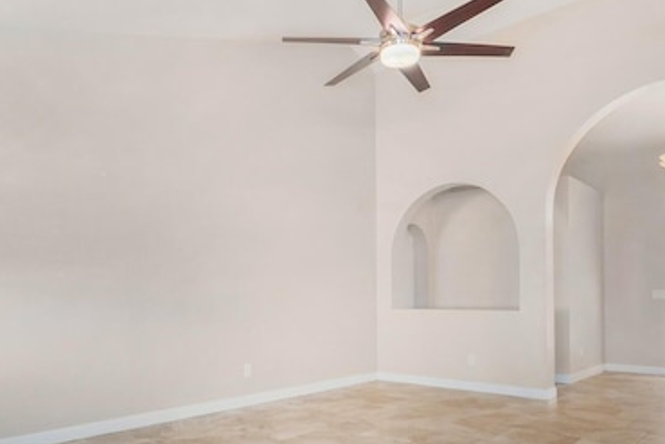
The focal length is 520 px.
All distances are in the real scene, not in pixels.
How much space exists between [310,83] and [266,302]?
8.18ft

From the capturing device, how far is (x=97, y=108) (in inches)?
171

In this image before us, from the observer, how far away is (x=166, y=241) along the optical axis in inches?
182

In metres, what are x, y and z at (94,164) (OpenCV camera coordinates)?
(-1.92, -0.44, 4.25)

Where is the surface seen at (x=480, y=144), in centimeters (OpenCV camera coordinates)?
(161, -81, 591)

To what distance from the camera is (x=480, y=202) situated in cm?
720

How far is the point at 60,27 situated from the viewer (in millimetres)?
4150

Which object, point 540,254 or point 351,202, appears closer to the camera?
point 540,254

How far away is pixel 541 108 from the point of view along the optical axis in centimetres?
550

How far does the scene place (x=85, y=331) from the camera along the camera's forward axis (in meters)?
4.02

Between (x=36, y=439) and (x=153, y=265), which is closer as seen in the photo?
(x=36, y=439)

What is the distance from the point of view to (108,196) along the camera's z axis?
4.30 m

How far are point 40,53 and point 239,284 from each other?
8.19 ft

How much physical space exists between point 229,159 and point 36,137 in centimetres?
172

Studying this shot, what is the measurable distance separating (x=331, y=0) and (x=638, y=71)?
280 cm

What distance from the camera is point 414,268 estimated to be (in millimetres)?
7241

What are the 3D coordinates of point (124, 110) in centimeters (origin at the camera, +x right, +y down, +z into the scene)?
(-175, -91, 451)

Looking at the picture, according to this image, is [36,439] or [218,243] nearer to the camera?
[36,439]

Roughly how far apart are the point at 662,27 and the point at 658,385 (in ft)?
13.0

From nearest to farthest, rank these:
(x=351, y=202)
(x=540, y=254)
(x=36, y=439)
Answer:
(x=36, y=439), (x=540, y=254), (x=351, y=202)

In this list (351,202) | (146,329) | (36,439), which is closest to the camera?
(36,439)

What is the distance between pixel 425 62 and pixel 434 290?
3.07 metres

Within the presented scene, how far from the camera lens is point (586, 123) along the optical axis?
5204 millimetres
